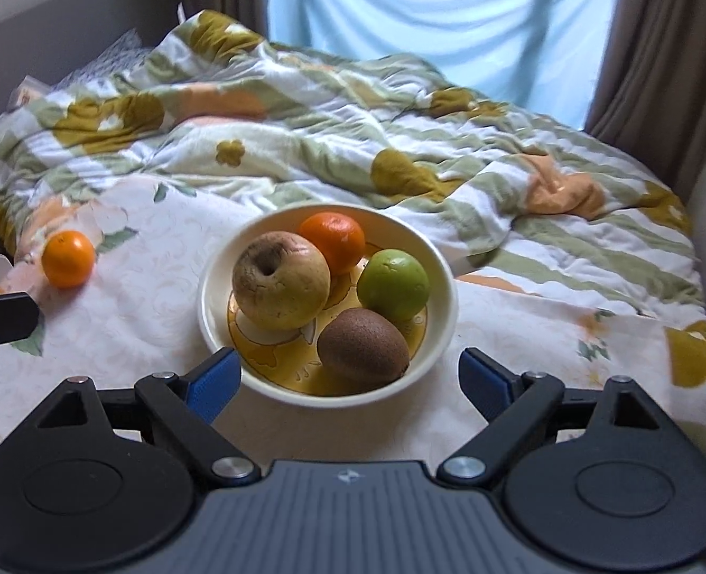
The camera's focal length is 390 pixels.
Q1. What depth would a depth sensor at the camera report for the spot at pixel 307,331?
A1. 294 mm

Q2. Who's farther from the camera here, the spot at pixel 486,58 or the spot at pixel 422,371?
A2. the spot at pixel 486,58

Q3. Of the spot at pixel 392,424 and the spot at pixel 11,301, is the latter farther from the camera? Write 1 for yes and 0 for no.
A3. 0

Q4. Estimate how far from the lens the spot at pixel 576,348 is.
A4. 301 mm

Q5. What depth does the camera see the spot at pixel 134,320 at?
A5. 294 mm

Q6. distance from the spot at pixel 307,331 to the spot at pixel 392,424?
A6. 93 mm

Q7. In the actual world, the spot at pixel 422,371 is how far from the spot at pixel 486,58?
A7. 1325 mm

